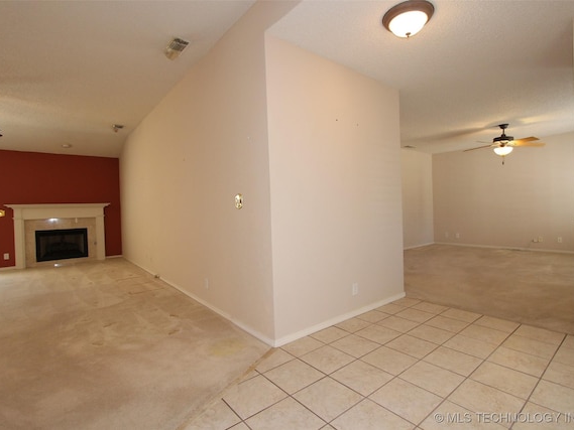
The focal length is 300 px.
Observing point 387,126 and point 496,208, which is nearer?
point 387,126

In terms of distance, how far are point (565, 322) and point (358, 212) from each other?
2.21 meters

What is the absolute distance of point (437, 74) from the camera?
3362 mm

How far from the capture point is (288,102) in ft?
8.52

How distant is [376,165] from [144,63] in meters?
2.93

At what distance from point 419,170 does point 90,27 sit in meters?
7.87

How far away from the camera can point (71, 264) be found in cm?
714

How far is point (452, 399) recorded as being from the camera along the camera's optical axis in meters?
1.76

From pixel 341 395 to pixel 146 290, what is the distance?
3.55 metres

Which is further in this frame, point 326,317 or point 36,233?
point 36,233

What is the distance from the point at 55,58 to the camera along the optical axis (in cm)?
325

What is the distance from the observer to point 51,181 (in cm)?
717

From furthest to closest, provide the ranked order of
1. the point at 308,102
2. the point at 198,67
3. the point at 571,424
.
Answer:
1. the point at 198,67
2. the point at 308,102
3. the point at 571,424

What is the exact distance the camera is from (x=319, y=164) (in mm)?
2847

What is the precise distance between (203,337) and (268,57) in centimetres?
256

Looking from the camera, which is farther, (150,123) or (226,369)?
(150,123)

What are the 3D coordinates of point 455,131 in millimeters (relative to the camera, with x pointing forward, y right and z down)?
(6059, 3512, -1742)

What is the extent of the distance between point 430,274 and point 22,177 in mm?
8766

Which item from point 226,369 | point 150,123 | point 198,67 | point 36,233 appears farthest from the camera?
point 36,233

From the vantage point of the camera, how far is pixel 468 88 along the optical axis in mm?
3796

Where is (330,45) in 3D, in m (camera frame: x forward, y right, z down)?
(2.70, 0.40, -1.55)

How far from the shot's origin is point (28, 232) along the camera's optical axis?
273 inches

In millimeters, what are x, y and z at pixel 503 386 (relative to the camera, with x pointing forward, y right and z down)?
(1865, 1398, 1103)
